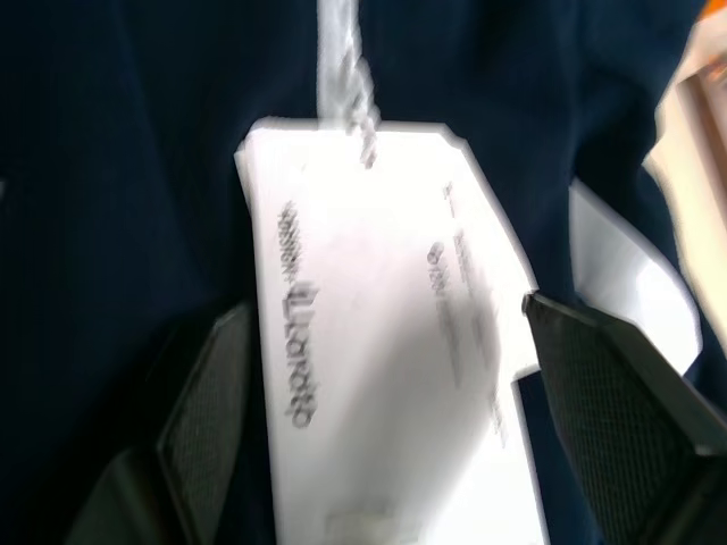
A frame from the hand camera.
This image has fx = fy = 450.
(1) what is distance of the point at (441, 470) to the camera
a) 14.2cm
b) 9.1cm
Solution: b) 9.1cm
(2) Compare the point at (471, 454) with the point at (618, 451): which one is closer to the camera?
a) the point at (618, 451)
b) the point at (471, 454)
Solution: a) the point at (618, 451)
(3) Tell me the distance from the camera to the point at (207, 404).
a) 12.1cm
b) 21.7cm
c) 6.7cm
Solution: c) 6.7cm
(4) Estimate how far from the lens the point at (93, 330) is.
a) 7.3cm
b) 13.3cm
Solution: a) 7.3cm
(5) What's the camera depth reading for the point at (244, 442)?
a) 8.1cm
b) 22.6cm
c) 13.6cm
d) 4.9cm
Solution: a) 8.1cm
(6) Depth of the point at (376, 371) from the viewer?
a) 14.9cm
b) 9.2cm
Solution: b) 9.2cm
